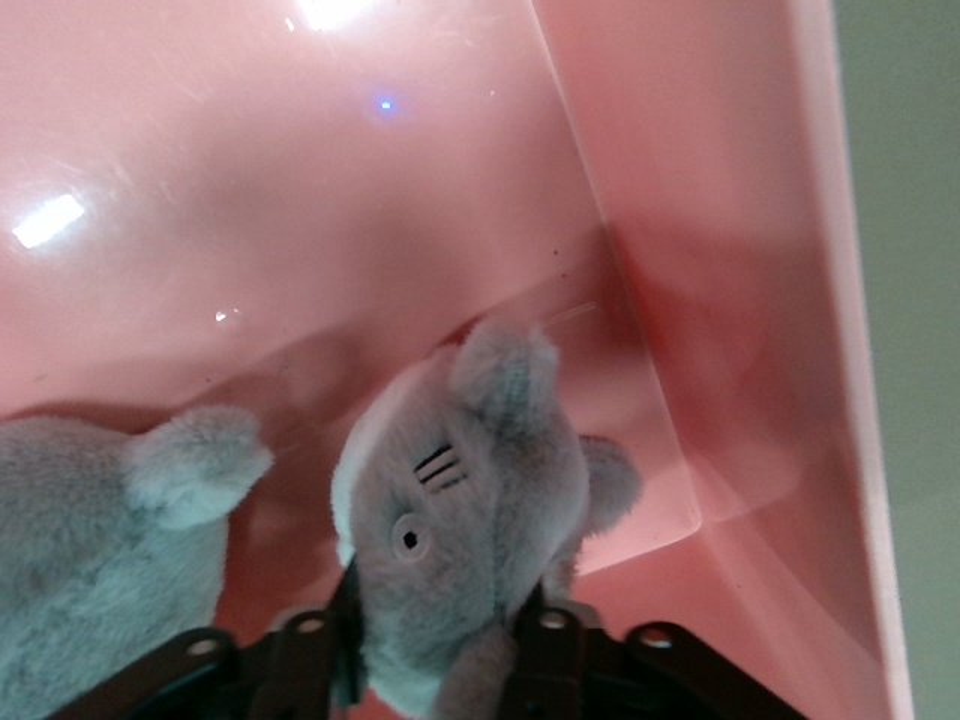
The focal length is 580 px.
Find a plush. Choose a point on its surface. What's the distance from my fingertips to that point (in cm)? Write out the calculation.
Where the fingertips would meet: at (445, 573), depth ≈ 16.4 cm
Plush: at (468, 494), depth ≈ 12.8 cm
Forward = object depth - fingertip depth = 12.8 - 16.4 = -3.6 cm
Right of the fingertips ≈ 0.8 cm
Down from the fingertips ≈ -3.1 cm
Straight-line distance = sqrt(forward^2 + right^2 + down^2) = sqrt((-3.6)^2 + 0.8^2 + (-3.1)^2) = 4.8 cm
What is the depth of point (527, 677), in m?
0.09
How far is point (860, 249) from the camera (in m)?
0.17
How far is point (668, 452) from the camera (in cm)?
20.8
